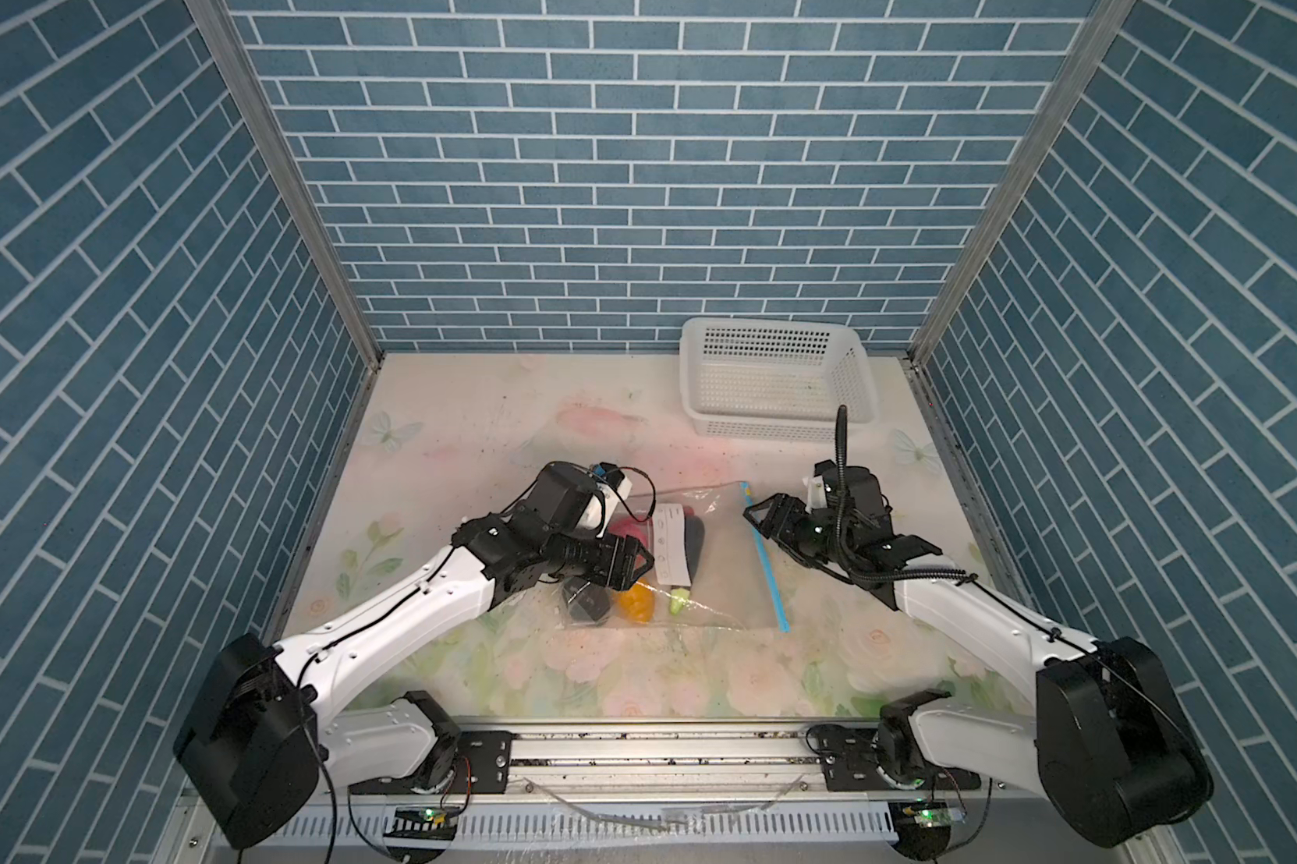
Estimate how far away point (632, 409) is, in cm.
116.0
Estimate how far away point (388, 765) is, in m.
0.586
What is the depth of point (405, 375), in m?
1.208
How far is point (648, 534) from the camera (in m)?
0.871
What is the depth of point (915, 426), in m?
1.139
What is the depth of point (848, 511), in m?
0.684
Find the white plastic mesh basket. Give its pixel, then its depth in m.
(760, 379), 1.189 m
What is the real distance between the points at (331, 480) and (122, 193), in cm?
58.4
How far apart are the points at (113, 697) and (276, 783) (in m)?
0.397
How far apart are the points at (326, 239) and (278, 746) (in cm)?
89.3
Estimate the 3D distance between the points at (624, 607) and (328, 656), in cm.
46.0
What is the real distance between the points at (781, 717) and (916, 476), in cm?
51.3
